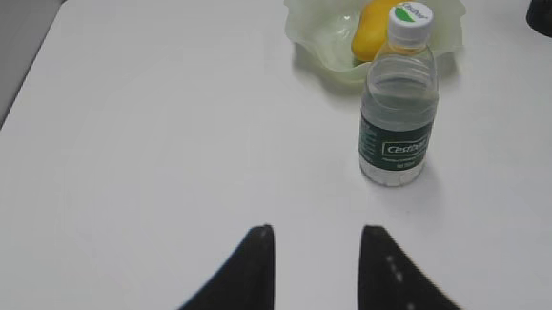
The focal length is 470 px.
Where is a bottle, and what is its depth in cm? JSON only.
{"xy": [401, 90], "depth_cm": 35.7}
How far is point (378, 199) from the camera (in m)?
0.426
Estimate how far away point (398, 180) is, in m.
0.429
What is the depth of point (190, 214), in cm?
42.2
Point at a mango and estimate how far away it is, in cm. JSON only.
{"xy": [372, 32], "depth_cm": 52.7}
